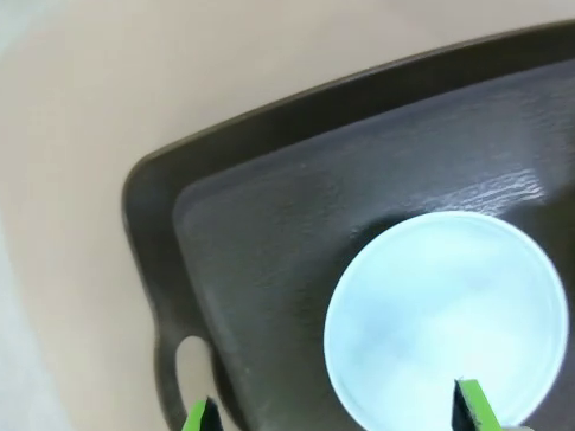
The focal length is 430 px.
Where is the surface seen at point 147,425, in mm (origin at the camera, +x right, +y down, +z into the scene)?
(-94, 136, 249)

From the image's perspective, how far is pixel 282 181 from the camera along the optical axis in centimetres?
23.5

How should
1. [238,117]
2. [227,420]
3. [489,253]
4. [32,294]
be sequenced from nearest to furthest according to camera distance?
[489,253] → [238,117] → [227,420] → [32,294]

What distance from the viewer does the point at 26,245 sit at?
0.863ft

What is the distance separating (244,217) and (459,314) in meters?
0.126

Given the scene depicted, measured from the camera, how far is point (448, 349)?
0.200 meters

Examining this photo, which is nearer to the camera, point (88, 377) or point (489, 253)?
point (489, 253)

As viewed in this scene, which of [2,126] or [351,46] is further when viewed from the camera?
[2,126]

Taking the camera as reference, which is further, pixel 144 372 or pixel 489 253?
pixel 144 372

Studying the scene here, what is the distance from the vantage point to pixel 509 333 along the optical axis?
0.613ft

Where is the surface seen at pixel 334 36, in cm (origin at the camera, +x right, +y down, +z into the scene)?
(2.7, -10.6, 23.8)

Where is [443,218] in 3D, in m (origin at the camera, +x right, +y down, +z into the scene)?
(0.066, 0.001, 0.175)

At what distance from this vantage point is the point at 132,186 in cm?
22.3

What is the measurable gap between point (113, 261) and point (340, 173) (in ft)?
0.486

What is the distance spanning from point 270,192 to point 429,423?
146mm

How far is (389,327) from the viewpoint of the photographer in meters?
0.204

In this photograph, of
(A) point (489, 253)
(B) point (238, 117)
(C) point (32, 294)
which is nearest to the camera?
(A) point (489, 253)

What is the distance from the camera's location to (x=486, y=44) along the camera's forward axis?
200 mm

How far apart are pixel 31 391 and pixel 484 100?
0.363 meters

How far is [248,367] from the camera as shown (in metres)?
0.236

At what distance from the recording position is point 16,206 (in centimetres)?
26.5

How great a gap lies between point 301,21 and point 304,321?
17.5cm

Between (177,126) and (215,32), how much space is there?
6.3cm
